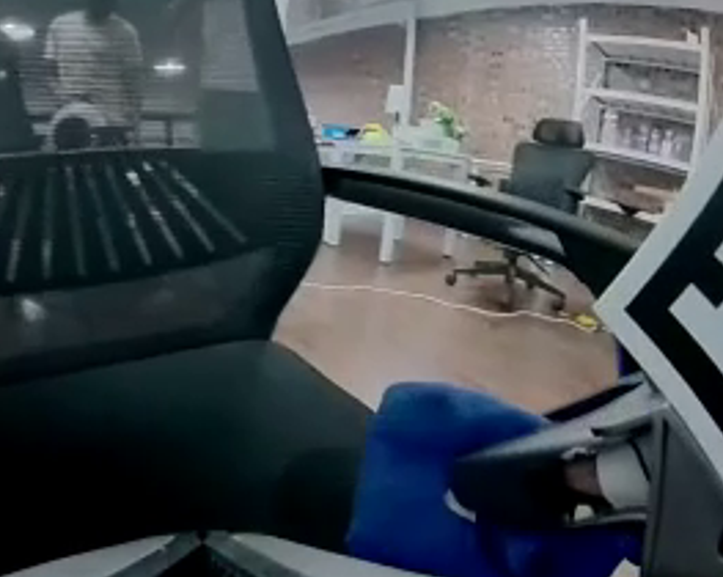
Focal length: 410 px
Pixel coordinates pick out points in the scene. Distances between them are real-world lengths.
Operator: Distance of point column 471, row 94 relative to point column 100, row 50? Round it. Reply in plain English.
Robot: Looks like 510 centimetres.
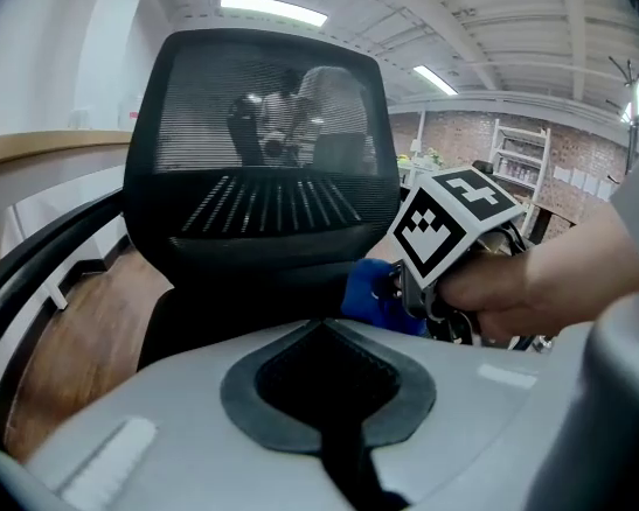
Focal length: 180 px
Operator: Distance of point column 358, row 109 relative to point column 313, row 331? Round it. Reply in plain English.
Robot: Looks like 39 centimetres.
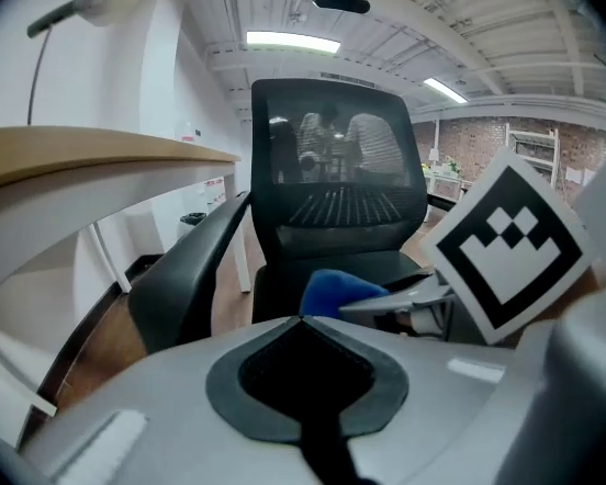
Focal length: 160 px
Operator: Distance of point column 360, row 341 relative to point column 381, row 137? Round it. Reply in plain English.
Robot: Looks like 52 centimetres.
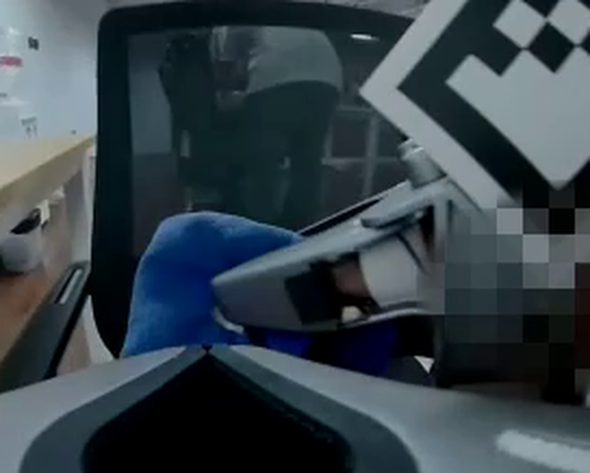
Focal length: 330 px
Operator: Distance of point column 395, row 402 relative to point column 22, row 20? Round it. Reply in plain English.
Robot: Looks like 317 centimetres.
